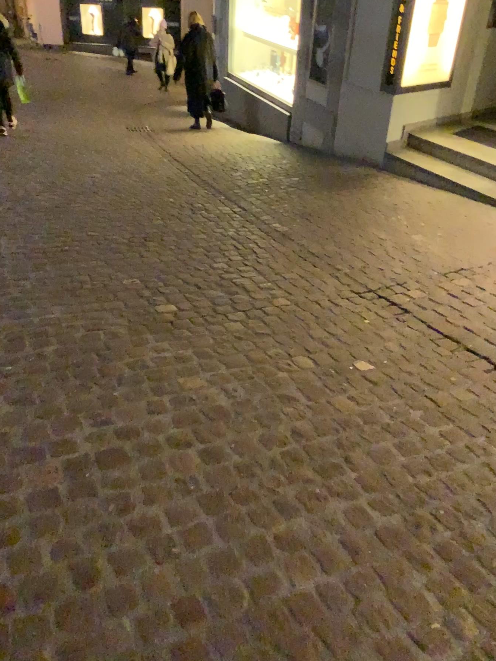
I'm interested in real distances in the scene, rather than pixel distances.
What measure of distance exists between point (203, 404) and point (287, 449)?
0.39 metres

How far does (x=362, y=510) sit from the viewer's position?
1.77 metres

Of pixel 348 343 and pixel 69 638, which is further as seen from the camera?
pixel 348 343

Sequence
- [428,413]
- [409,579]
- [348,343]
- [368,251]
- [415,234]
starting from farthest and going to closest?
[415,234]
[368,251]
[348,343]
[428,413]
[409,579]

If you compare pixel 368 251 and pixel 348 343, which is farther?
pixel 368 251

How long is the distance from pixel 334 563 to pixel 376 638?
8.9 inches

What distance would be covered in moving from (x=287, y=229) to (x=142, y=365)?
7.03ft

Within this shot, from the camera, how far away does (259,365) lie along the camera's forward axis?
2.52 meters

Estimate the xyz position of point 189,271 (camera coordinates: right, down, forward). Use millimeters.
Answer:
(-345, -352, 3483)

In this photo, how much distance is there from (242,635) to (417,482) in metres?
0.80

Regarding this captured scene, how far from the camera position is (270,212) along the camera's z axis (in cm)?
457

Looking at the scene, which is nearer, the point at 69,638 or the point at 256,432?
the point at 69,638

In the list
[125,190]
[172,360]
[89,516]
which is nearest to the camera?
[89,516]

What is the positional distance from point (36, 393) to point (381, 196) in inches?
142

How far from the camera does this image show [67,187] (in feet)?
15.7

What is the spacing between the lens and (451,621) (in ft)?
4.78

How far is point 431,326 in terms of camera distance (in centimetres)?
300

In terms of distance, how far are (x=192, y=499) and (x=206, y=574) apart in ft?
0.92

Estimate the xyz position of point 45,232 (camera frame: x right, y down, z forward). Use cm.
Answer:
(-135, -65, 390)

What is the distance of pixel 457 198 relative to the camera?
16.1 ft

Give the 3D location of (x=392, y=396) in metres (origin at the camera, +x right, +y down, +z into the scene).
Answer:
(0.58, 0.26, 2.37)

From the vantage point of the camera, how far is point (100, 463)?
1.88m

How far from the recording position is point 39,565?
1.50 metres
